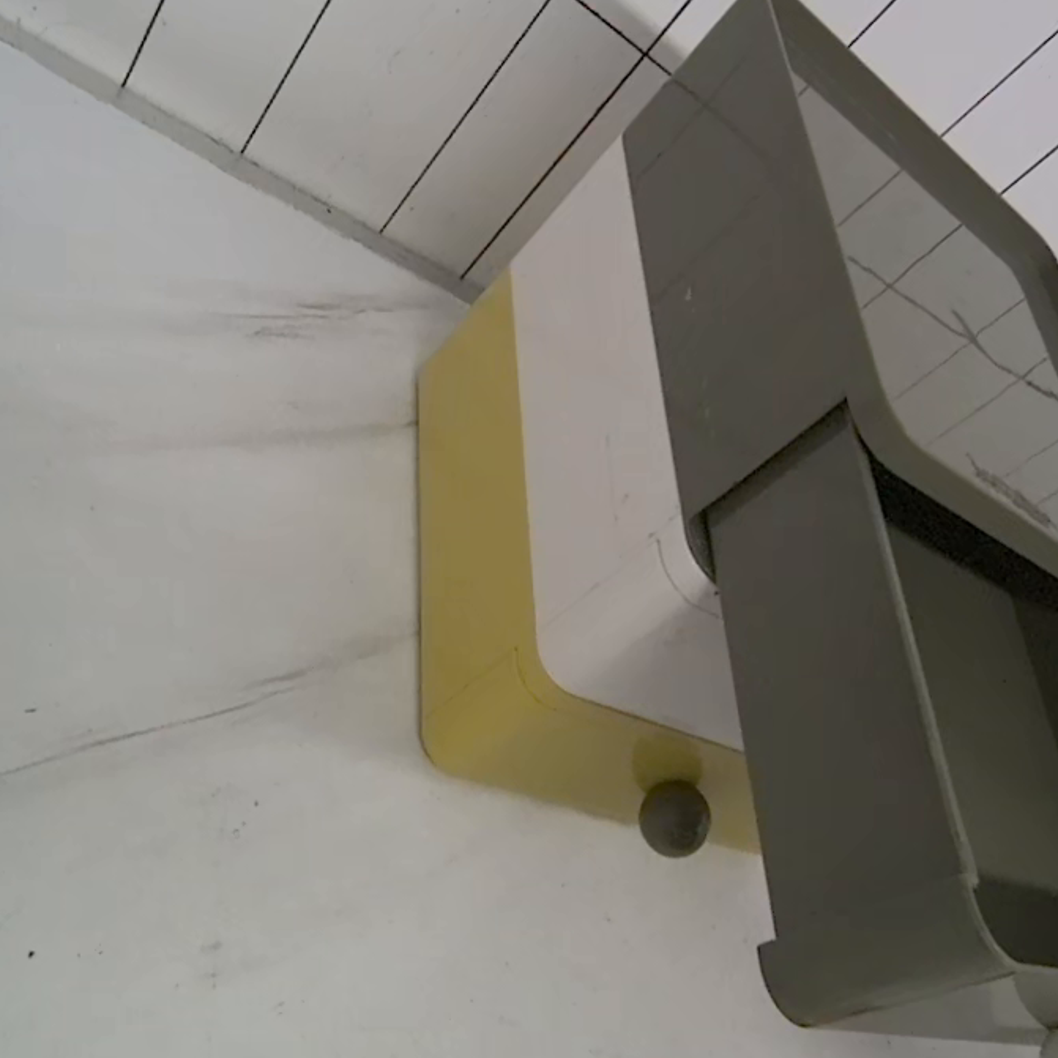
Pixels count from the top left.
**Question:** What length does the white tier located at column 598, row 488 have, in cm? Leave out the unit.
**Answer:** 19.1

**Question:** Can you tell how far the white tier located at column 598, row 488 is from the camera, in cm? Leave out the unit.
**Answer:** 34.7

